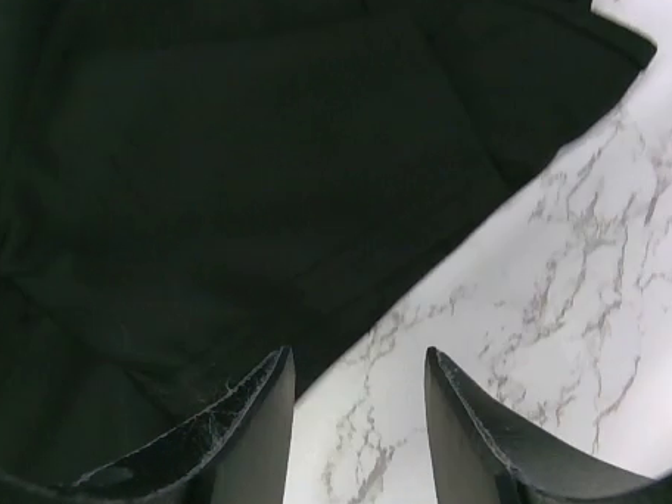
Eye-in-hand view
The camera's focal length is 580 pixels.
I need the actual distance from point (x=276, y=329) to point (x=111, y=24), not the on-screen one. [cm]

10.9

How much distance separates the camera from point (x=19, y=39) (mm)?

180

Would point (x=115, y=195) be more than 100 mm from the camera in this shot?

Yes.

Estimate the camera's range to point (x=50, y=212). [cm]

18.4

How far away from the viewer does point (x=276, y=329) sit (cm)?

19.1

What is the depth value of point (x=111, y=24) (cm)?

18.7

